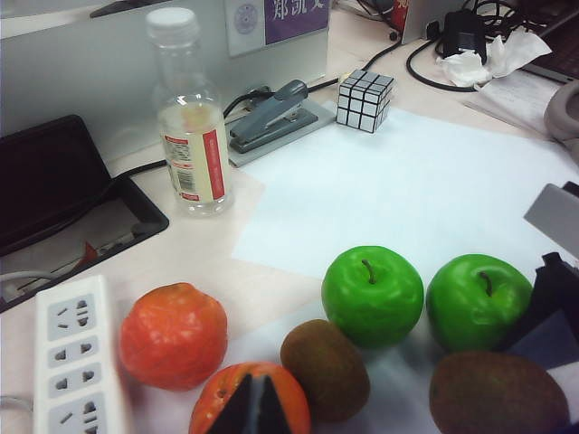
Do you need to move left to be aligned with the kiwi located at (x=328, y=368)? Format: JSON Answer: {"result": false}
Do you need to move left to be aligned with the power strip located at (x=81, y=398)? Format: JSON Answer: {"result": true}
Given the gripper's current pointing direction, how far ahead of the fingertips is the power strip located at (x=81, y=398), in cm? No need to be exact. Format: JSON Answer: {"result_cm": 12}
